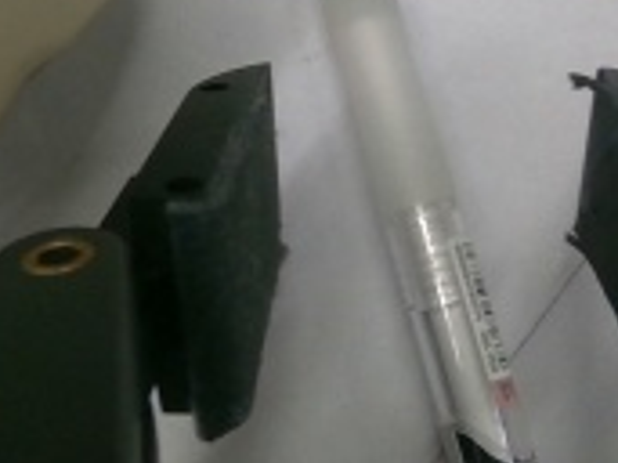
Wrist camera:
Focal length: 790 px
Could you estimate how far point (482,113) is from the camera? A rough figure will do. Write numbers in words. five inches
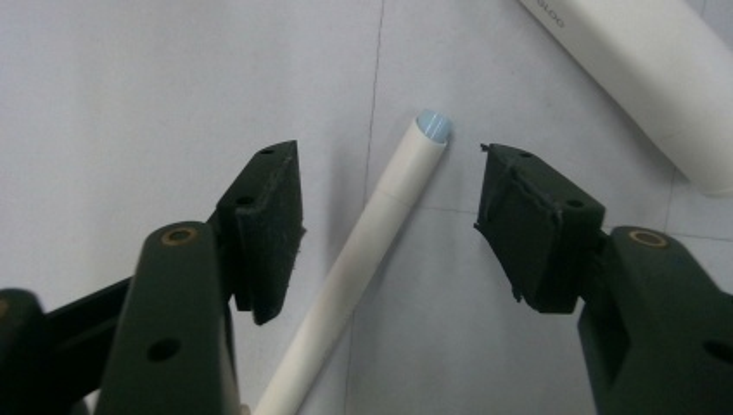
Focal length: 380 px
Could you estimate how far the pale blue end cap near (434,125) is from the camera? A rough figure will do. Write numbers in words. four inches
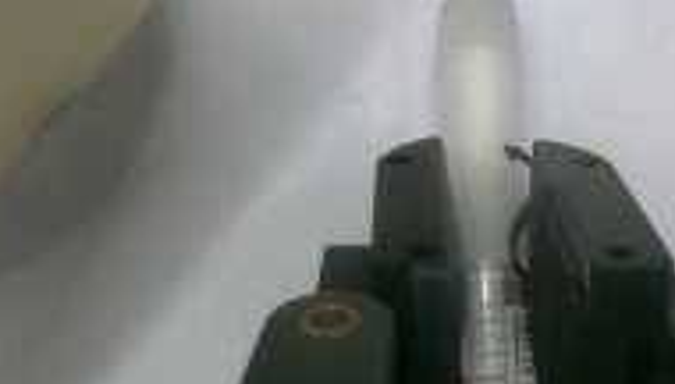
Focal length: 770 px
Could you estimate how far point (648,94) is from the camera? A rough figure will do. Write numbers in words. four inches
